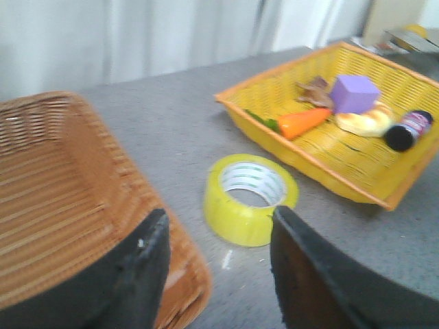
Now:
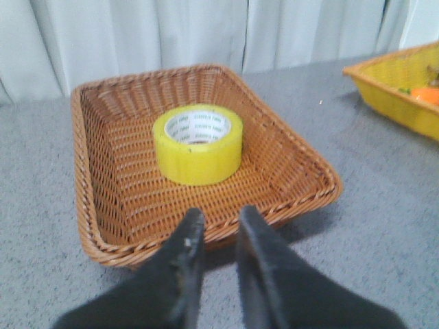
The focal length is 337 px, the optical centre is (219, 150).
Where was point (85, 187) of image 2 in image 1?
out of view
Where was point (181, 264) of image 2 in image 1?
on the gripper
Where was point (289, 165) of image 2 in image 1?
hidden
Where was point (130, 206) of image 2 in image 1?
out of view
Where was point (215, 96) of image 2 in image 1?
[66, 133]
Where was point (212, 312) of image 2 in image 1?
out of view
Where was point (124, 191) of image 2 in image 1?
out of view
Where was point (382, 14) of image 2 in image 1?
[257, 18]
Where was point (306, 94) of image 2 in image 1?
[180, 115]
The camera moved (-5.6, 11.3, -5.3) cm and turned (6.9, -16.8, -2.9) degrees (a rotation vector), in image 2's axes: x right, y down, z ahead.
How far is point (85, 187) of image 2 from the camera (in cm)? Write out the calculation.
Same point in image 1: out of view, so can't triangulate
Estimated depth ≈ 31.1 cm
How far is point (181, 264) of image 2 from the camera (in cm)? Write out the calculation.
Same point in image 1: it moves with the camera, so can't triangulate
Estimated depth ≈ 7.5 cm
